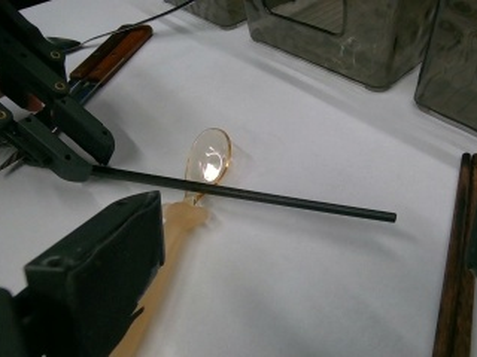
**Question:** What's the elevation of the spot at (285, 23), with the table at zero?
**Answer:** 28 mm

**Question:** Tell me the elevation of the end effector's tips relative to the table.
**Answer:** 48 mm

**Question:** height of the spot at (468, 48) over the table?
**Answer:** 47 mm

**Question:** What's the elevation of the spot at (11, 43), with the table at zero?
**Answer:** 70 mm

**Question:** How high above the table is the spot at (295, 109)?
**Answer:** 0 mm

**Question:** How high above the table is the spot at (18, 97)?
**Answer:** 40 mm

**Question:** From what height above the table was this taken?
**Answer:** 138 mm

